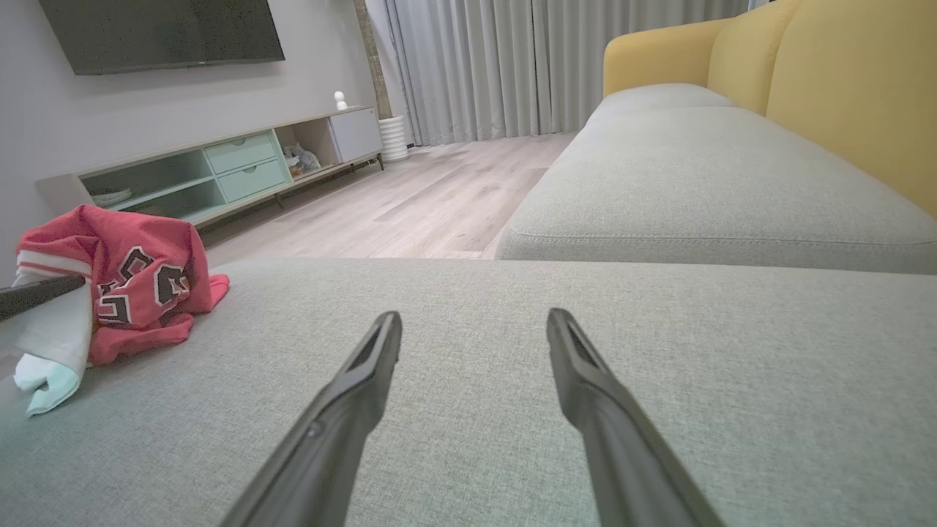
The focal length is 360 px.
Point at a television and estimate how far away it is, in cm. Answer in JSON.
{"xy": [121, 35], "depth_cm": 156.3}
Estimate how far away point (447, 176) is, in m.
2.437
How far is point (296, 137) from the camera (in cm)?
255.6
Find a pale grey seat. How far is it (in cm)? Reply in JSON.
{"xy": [772, 361], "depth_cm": 19.7}
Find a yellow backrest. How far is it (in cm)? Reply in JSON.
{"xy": [853, 83], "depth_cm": 63.9}
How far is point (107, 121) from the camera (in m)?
1.621
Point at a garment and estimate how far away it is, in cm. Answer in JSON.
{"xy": [132, 251], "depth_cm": 29.7}
